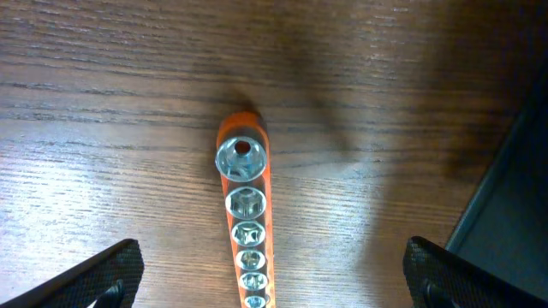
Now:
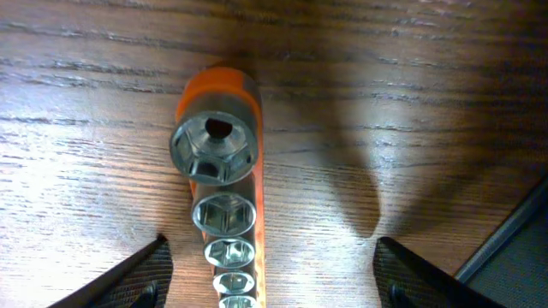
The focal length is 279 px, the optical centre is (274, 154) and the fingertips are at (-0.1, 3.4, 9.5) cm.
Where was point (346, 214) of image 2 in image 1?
[334, 215]
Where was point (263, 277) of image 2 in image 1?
[272, 265]
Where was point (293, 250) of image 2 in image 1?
[295, 247]
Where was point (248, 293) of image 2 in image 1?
[261, 269]
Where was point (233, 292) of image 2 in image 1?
[250, 268]
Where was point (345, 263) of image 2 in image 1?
[337, 260]
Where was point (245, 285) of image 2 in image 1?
[258, 262]
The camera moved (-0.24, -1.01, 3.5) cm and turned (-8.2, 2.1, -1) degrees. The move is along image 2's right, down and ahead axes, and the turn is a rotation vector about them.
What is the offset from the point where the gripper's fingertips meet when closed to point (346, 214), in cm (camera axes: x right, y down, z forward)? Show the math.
Match in image 1: (334, 215)
Lens distortion: small
With the camera's turn undone = (334, 215) rotated by (8.2, -2.1, 1) degrees = (322, 175)
Parallax in y = 175 - 214 = -39 px
Pixels from centre = 175 - 154 = 21 px
Depth = (focal length · move down - pixels from centre · move ahead) / parallax = (279 · (-1.01) - 21 · 3.5) / (-39) = (-281.79 - 73.5) / (-39) = -355.29 / (-39) = 9.1 cm
Right of the camera = (x - centre x) · depth / focal length = (346 - 274) · 9.1 / 279 = 2.3 cm
Down from the camera = (y - centre y) · depth / focal length = (214 - 154) · 9.1 / 279 = 2.0 cm
Offset = (right, down, depth) - fingertips = (2.3, 2.0, 9.1) - (-0.1, 3.4, 9.5) = (2.4, -1.4, -0.4) cm
Between the fingers? maybe
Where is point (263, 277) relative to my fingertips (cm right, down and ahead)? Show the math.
Match in image 1: (272, 265)
Lens distortion: small
With the camera's turn undone = (272, 265) rotated by (8.2, -2.1, 1) degrees = (261, 221)
Parallax in y = 221 - 277 = -56 px
Pixels from centre = 221 - 154 = 67 px
Depth = (focal length · move down - pixels from centre · move ahead) / parallax = (279 · (-1.01) - 67 · 3.5) / (-56) = (-281.79 - 234.5) / (-56) = -516.29 / (-56) = 9.2 cm
Right of the camera = (x - centre x) · depth / focal length = (263 - 274) · 9.2 / 279 = -0.4 cm
Down from the camera = (y - centre y) · depth / focal length = (277 - 154) · 9.2 / 279 = 4.1 cm
Offset = (right, down, depth) - fingertips = (-0.4, 4.1, 9.2) - (-0.1, 3.4, 9.5) = (-0.3, 0.7, -0.3) cm
Between the fingers? yes
